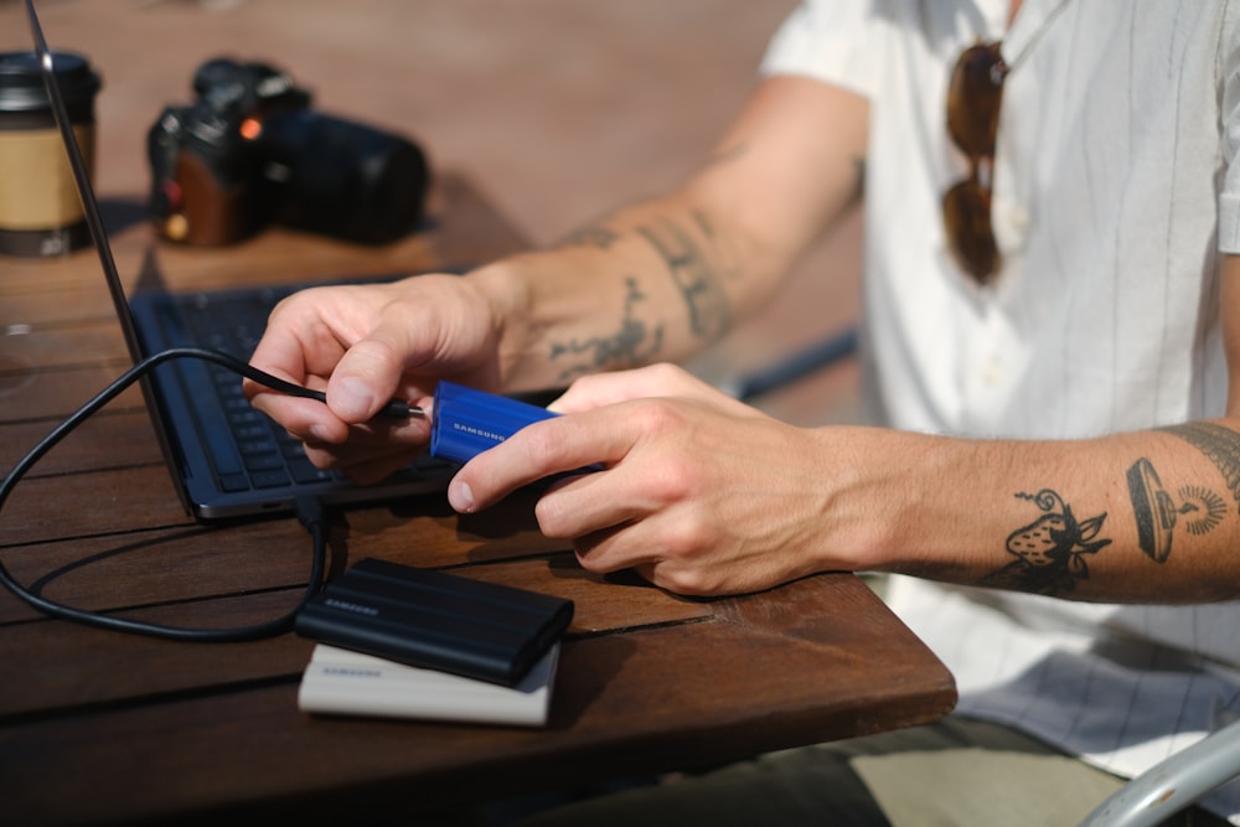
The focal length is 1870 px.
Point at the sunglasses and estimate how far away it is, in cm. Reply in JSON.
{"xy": [980, 151], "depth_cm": 102.2}
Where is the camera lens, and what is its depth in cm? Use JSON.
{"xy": [345, 176], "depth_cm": 108.1}
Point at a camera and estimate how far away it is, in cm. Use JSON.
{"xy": [275, 164], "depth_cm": 109.2}
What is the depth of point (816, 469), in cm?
79.5
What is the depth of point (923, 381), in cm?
107.5
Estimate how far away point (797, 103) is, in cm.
112.0
